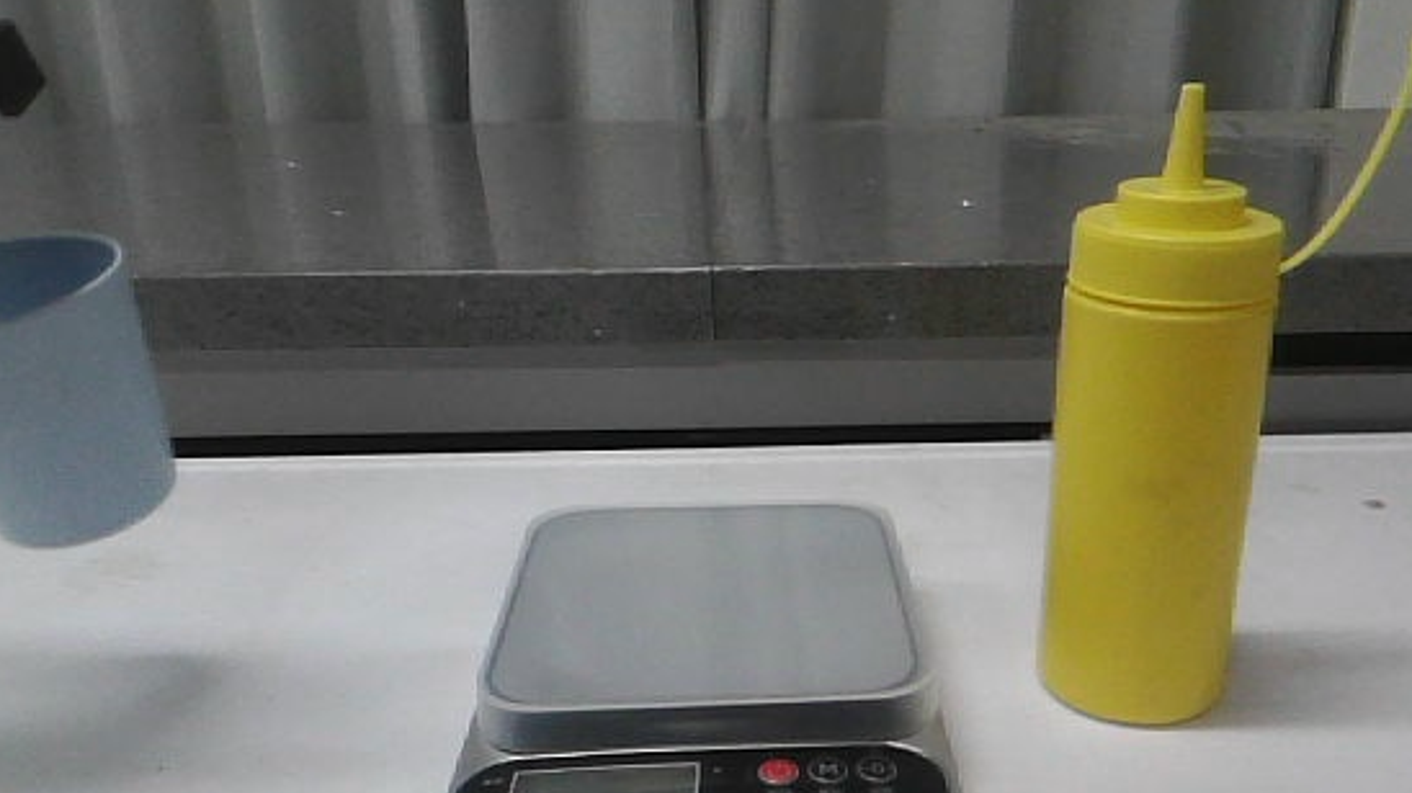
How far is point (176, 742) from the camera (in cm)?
42.2
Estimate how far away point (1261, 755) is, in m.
0.41
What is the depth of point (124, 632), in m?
0.49
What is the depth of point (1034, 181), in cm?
125.1
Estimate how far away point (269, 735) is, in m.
0.43
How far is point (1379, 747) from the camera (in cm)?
40.8
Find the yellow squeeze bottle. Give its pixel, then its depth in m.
(1160, 413), 0.381 m
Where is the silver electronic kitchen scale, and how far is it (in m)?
(707, 740), 0.378 m
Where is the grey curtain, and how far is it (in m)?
(524, 24), 1.179 m
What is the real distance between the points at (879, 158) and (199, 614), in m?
0.94
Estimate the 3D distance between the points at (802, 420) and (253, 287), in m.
0.28
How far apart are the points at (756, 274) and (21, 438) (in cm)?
34.8
